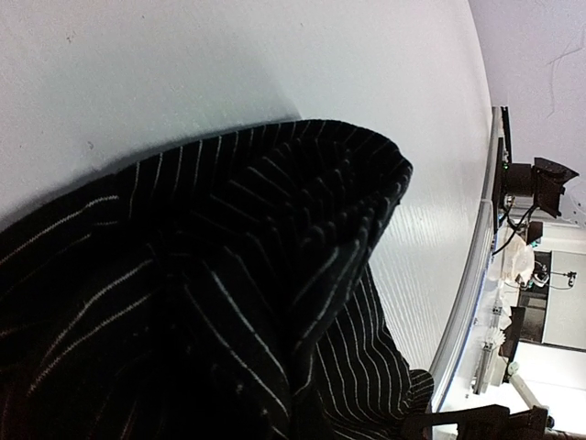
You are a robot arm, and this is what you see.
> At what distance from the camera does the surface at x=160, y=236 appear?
The surface at x=160, y=236 sits about 6.2 cm away.
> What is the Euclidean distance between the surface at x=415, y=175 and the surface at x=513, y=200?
They're about 45.0 cm apart.
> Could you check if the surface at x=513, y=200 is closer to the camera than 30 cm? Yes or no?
no
